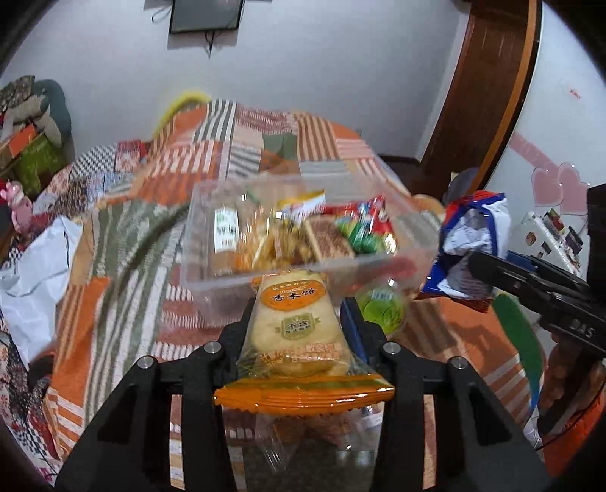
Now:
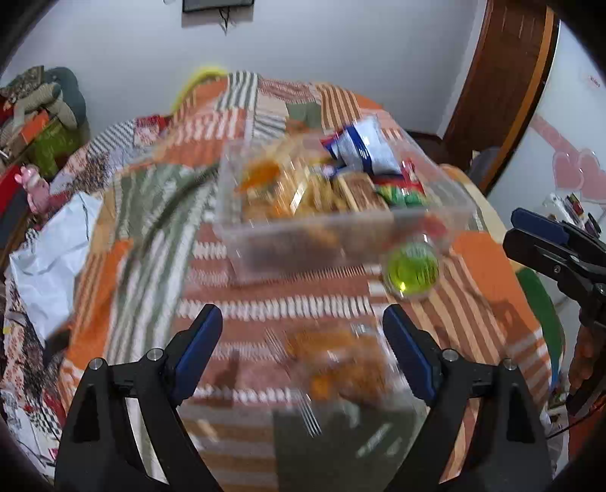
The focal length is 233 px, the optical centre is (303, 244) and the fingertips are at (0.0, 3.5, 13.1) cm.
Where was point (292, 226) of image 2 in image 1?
[252, 278]
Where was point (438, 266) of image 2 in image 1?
[404, 307]
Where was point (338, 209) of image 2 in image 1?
[301, 256]
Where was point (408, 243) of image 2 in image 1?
[373, 286]
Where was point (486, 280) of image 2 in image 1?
[458, 309]
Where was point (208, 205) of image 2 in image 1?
[180, 246]
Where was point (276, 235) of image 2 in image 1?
[237, 287]
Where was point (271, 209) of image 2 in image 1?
[233, 259]
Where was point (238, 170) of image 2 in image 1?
[208, 211]
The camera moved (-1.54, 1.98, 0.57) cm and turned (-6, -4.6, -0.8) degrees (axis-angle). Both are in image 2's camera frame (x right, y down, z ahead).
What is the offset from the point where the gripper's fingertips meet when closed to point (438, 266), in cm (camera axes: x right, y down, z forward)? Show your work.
In image 1: (404, 307)
Lens distortion: too large to triangulate
Depth by eye ≈ 19.2 cm
Right of the camera ≈ 12.6 cm
Down from the camera ≈ 2.1 cm
Offset = (right, down, depth) - fingertips = (12.6, 2.1, 19.2) - (0.0, 3.5, 13.1) = (12.6, -1.4, 6.1) cm
Between the fingers? no
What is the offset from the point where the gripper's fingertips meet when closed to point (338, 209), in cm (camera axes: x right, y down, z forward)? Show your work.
In image 1: (301, 256)
Lens distortion: small
Corrected for the turn = (301, 256) rotated by (6, 4.6, 0.8) degrees = (320, 232)
Disparity in y = 232 - 209 = 23 px
Pixels from centre = 232 - 244 = -12 px
Depth = (focal length * move down - pixels from centre * move ahead) / disparity = (233 * 1.98 - (-12) * 0.57) / 23 = (461.34 - (-6.84)) / 23 = 468.18 / 23 = 20.4 cm
Right of the camera = (x - centre x) * depth / focal length = (338 - 303) * 20.4 / 233 = 3.1 cm
Down from the camera = (y - centre y) * depth / focal length = (209 - 244) * 20.4 / 233 = -3.1 cm
Offset = (right, down, depth) - fingertips = (3.1, -3.1, 20.4) - (0.0, 3.5, 13.1) = (3.1, -6.6, 7.3) cm
Between the fingers? no
